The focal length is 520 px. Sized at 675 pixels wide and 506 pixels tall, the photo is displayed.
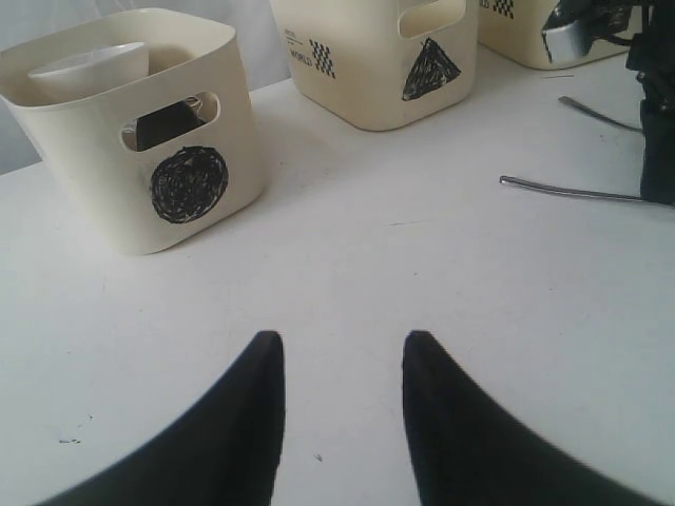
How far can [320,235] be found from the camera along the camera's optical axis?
423 millimetres

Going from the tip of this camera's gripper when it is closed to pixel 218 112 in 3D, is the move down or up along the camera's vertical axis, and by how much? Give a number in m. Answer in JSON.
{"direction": "up", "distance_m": 0.123}

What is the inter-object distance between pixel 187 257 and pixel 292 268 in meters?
0.096

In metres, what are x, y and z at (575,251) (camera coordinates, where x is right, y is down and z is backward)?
(0.164, 0.015, -0.357)

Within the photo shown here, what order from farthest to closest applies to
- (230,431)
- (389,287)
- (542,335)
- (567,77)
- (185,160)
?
(567,77), (185,160), (389,287), (542,335), (230,431)

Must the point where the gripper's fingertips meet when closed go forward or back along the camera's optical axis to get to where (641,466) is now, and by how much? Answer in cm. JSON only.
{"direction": "forward", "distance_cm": 11.5}

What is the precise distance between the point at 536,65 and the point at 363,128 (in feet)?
0.714

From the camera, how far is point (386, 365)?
0.306 m

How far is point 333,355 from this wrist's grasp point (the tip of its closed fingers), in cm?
20.3

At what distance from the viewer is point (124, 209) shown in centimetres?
39.8

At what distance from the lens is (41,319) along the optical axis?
1.302 ft

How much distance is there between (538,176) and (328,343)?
0.776 ft

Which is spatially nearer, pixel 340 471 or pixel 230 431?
pixel 230 431

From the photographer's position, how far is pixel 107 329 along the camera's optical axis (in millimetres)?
375

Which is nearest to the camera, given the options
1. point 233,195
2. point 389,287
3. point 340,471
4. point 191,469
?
point 191,469

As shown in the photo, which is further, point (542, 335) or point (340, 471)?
point (542, 335)

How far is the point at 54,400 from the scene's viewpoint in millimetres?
328

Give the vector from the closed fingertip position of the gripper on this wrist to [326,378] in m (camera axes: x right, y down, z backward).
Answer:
(-0.007, 0.055, -0.185)

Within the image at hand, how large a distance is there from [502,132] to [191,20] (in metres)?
0.317

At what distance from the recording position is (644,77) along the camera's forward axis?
0.336 metres

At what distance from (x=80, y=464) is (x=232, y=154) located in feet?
0.797

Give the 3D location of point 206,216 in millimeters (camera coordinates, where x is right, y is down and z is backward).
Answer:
(-110, -11, -440)

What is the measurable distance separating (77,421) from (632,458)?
29.7 cm

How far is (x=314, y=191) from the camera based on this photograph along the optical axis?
0.480m

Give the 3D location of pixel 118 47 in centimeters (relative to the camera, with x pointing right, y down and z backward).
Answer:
(-22.5, -18.9, -54.4)

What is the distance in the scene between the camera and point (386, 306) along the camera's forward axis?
34.5 cm
